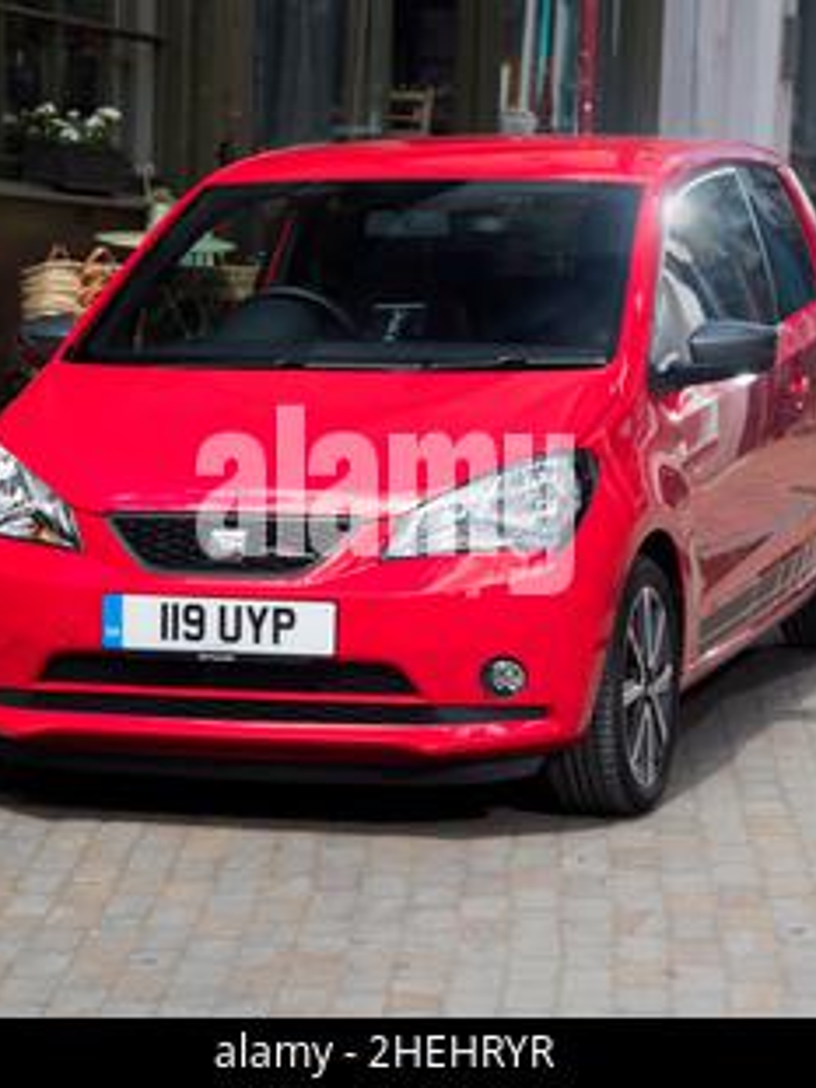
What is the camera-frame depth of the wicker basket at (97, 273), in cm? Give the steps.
Opposite edges: (114, 254), (80, 304)
Physical size across the line of sight ≈ 30.5 cm
Apparent size = √((114 - 80)² + (304 - 254)²) = 60 px
Focal length ≈ 3030 px
Depth = focal length × physical size / apparent size = 3030 × 30.5 / 60 = 1540.2 cm
